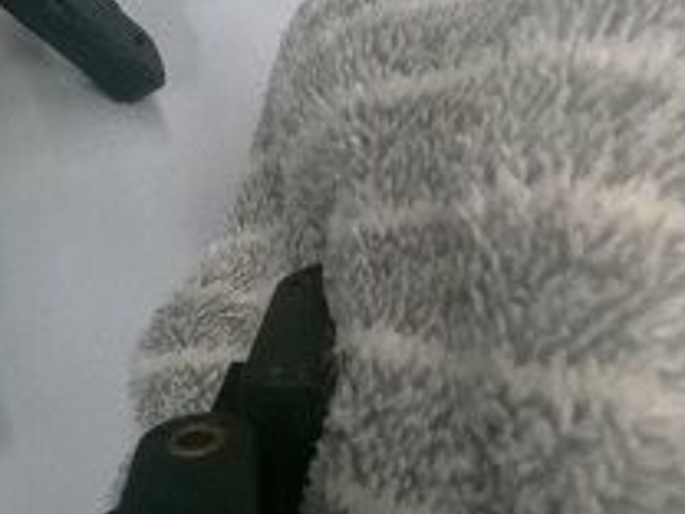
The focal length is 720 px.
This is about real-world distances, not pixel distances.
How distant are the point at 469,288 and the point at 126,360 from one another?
0.406 ft

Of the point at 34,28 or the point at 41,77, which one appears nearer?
the point at 34,28

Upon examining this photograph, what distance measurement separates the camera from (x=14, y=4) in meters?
0.179

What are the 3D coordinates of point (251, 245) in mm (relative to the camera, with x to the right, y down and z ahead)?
(-13, -2, 107)

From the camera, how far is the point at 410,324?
7.0 cm

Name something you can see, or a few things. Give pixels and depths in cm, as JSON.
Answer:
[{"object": "fleecy grey cloth", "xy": [554, 215], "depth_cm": 5.9}]

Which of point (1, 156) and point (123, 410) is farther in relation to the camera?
point (1, 156)

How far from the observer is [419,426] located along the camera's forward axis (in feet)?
0.216

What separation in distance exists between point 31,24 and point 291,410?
0.150 meters

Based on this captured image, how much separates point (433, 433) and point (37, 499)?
4.86 inches

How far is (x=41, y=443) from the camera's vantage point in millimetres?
162

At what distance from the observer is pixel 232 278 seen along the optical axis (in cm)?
10.4

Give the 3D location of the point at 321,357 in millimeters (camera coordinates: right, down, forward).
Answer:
(-2, 11, 77)

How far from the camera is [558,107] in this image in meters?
0.062

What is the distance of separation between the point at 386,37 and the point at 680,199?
0.041 m

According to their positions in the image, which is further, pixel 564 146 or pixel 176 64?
pixel 176 64

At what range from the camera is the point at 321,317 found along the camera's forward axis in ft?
0.275

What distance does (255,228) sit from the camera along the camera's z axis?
109 mm
